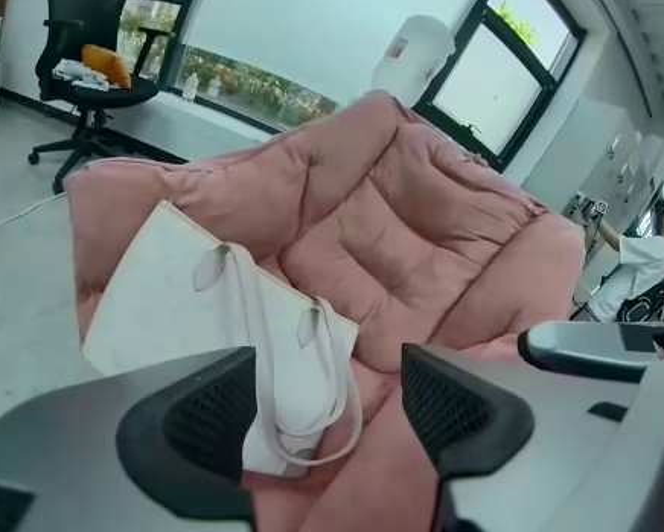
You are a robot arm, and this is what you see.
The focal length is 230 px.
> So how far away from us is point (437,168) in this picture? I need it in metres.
Maybe 0.471 metres.
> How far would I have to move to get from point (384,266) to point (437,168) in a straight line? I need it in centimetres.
That's roughly 25.7 centimetres.
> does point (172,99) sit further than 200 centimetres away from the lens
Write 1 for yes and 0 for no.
0
